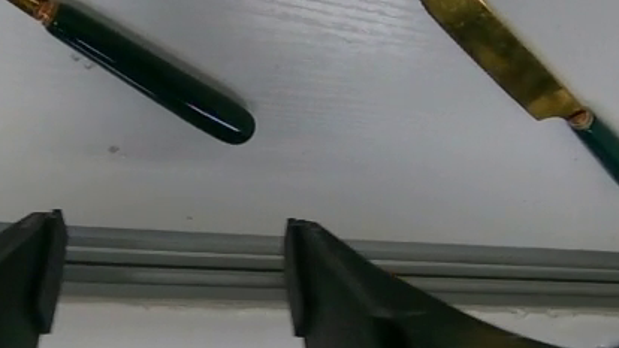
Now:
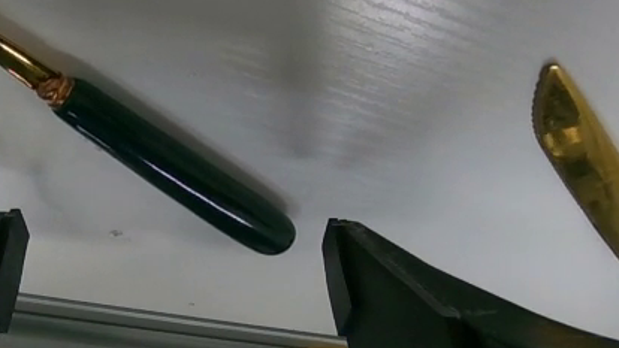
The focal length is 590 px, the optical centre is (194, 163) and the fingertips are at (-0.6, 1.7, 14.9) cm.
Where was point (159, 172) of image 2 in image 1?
[136, 76]
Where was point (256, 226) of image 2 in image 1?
[223, 120]
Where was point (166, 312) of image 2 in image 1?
[170, 229]
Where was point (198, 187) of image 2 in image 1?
[168, 87]
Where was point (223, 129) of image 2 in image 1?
[179, 36]
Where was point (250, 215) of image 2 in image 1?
[216, 112]
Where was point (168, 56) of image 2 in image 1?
out of view
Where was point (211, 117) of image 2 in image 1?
[168, 26]
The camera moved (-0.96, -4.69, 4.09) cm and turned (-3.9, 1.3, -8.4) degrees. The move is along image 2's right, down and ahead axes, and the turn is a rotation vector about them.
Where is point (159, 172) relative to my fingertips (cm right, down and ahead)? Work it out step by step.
In image 1: (136, 76)
Lens distortion: small
With the camera's turn undone = (136, 76) rotated by (3.9, -1.3, 8.4) degrees = (138, 26)
Parallax in y = 26 − 172 = -146 px
Pixels from centre = 26 − 163 = -137 px
Depth = (focal length × move down − pixels from centre × move ahead) ÷ parallax = (590 × (-4.69) − (-137) × 4.09) ÷ (-146) = (-2767.1 − (-560.33)) ÷ (-146) = -2206.77 ÷ (-146) = 15.1 cm
Right of the camera = (x − centre x) × depth ÷ focal length = (159 − 194) × 15.1 ÷ 590 = -0.9 cm
Down from the camera = (y − centre y) × depth ÷ focal length = (172 − 163) × 15.1 ÷ 590 = 0.2 cm
From the fingertips = (right, down, depth) − fingertips = (-0.9, 0.2, 15.1) − (-0.6, 1.7, 14.9) = (-0.3, -1.5, 0.2) cm
Would closing now pinch that exact spot? maybe
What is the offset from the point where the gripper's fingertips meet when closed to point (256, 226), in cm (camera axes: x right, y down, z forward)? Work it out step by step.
In image 1: (223, 120)
Lens distortion: small
With the camera's turn undone = (223, 120) rotated by (3.9, -1.3, 8.4) degrees = (219, 83)
Parallax in y = 83 − 226 = -143 px
Pixels from centre = 83 − 163 = -80 px
Depth = (focal length × move down − pixels from centre × move ahead) ÷ parallax = (590 × (-4.69) − (-80) × 4.09) ÷ (-143) = (-2767.1 − (-327.2)) ÷ (-143) = -2439.9 ÷ (-143) = 17.1 cm
Right of the camera = (x − centre x) × depth ÷ focal length = (256 − 194) × 17.1 ÷ 590 = 1.8 cm
Down from the camera = (y − centre y) × depth ÷ focal length = (226 − 163) × 17.1 ÷ 590 = 1.8 cm
From the fingertips = (right, down, depth) − fingertips = (1.8, 1.8, 17.1) − (-0.6, 1.7, 14.9) = (2.4, 0.1, 2.2) cm
Would closing now pinch that exact spot? maybe
